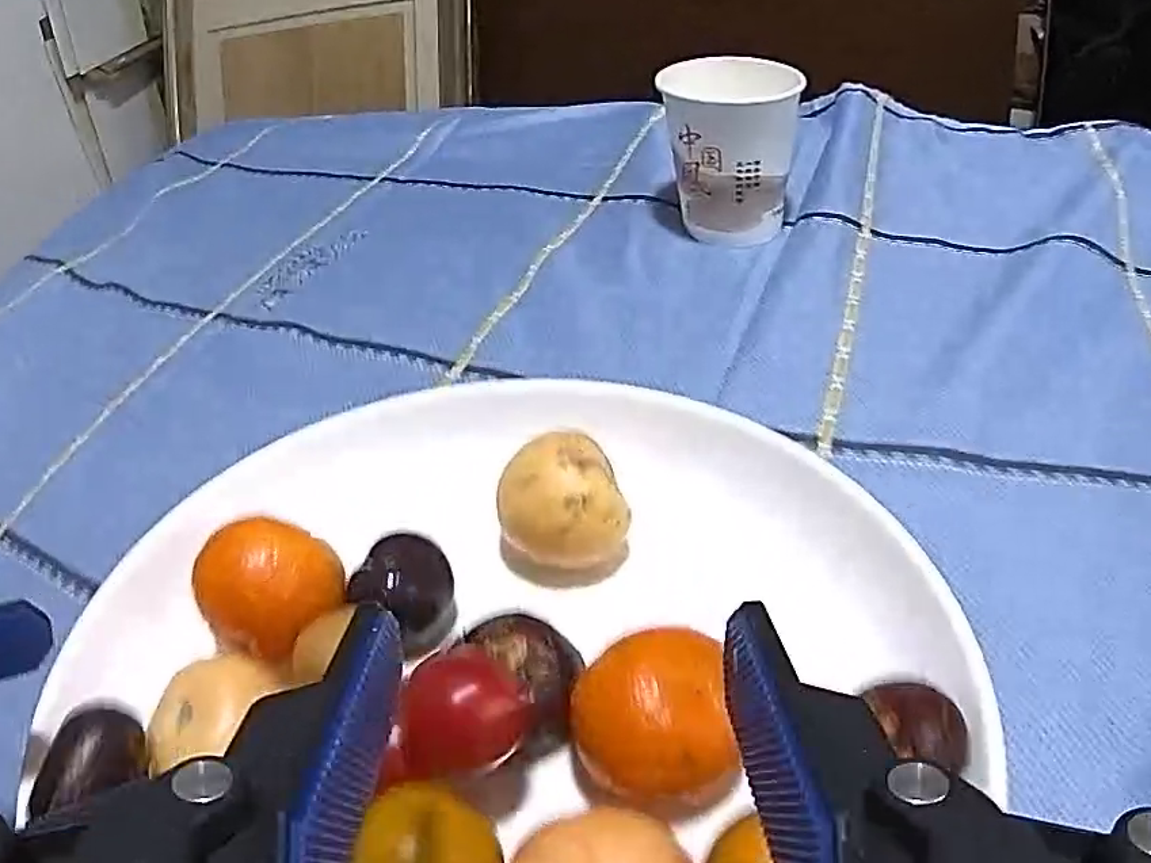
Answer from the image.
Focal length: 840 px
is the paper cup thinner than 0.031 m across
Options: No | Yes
No
